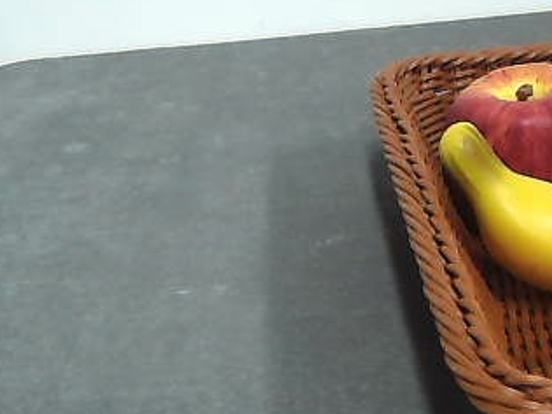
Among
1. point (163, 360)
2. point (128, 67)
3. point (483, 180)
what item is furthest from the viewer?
point (128, 67)

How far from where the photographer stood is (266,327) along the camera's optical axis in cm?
34.4

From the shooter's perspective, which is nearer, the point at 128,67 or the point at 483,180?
the point at 483,180

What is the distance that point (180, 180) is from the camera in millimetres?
483

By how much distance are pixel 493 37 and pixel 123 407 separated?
48.9 centimetres

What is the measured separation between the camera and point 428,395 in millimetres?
298

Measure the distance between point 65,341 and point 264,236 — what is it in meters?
0.120

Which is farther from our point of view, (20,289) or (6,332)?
(20,289)

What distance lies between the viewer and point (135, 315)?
14.16 inches

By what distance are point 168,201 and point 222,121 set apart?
0.122 m

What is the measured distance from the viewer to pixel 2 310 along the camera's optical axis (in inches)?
14.63

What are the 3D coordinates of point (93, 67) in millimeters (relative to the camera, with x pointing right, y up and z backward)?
(-160, 122, -704)

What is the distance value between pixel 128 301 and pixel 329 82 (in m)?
0.301

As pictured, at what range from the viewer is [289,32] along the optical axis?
72.3 cm

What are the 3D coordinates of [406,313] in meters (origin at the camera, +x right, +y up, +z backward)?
(0.057, -0.047, -0.345)

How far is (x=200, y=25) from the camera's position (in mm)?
716

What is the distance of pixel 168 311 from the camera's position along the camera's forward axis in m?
0.361

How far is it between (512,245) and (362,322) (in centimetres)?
7.5

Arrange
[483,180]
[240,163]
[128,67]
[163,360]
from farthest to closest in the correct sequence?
[128,67], [240,163], [163,360], [483,180]

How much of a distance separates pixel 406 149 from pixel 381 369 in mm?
96

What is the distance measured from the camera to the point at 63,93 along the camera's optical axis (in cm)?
65.4

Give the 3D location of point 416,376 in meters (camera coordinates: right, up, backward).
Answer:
(0.055, -0.066, -0.308)

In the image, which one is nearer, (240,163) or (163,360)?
(163,360)
